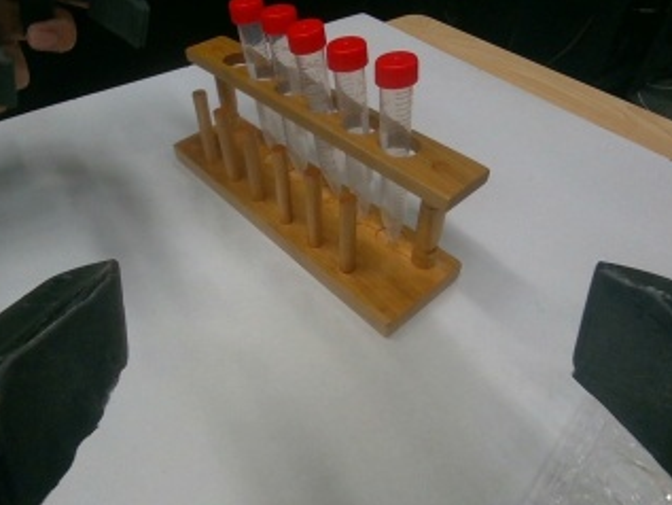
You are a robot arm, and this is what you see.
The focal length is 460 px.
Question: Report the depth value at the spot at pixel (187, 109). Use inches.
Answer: The spot at pixel (187, 109) lies at roughly 17.4 inches from the camera.

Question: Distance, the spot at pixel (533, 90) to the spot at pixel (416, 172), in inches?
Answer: The Euclidean distance from the spot at pixel (533, 90) to the spot at pixel (416, 172) measures 13.5 inches.

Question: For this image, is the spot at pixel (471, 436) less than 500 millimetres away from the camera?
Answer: Yes

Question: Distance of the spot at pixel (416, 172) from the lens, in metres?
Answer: Measured from the camera, the spot at pixel (416, 172) is 0.235 metres away.

